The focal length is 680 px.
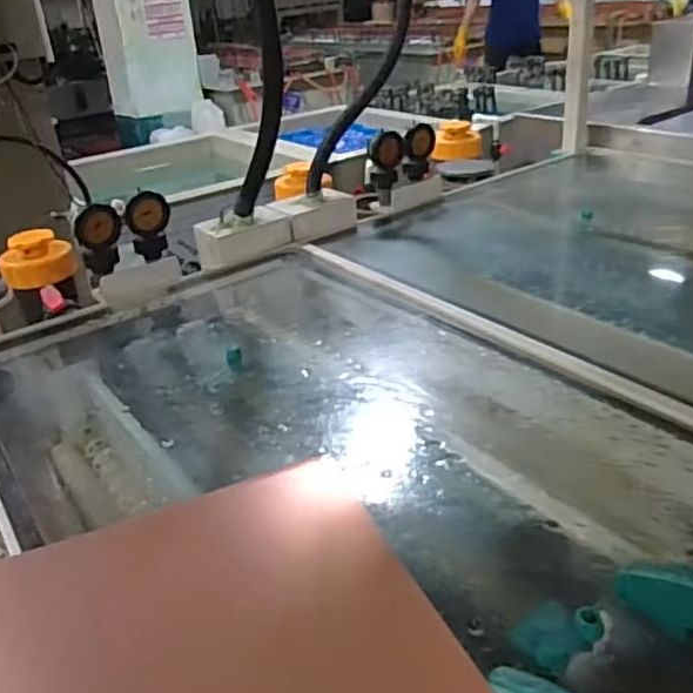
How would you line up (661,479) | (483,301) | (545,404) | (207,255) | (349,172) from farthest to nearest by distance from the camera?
(349,172)
(207,255)
(483,301)
(545,404)
(661,479)

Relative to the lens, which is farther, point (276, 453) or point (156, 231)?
point (156, 231)

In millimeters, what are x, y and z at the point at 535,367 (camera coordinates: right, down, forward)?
(230, 22, 859)

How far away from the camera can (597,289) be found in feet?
3.618

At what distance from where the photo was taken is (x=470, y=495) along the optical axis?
2.310ft

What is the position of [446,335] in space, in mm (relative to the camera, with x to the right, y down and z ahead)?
(133, -19, 934)

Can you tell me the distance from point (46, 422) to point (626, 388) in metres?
0.828

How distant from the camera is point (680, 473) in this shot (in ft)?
2.239

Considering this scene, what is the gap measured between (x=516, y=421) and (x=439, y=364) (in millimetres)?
136

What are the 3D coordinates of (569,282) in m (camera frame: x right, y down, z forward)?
(0.361, -0.110, 1.135)

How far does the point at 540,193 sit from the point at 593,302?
1.808 feet

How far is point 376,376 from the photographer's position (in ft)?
2.837

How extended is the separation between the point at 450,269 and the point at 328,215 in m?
0.312

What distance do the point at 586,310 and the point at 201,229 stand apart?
2.274ft

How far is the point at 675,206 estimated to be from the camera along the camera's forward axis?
170.1 cm

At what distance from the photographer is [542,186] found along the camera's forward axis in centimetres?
153.9

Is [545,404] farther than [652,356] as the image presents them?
No

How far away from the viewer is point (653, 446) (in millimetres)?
709

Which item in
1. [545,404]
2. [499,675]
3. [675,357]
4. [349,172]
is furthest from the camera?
[349,172]

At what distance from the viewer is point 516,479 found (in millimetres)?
727

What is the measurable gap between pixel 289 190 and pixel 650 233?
899 millimetres

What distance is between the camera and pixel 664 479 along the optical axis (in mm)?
690

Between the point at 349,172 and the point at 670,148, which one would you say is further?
the point at 349,172
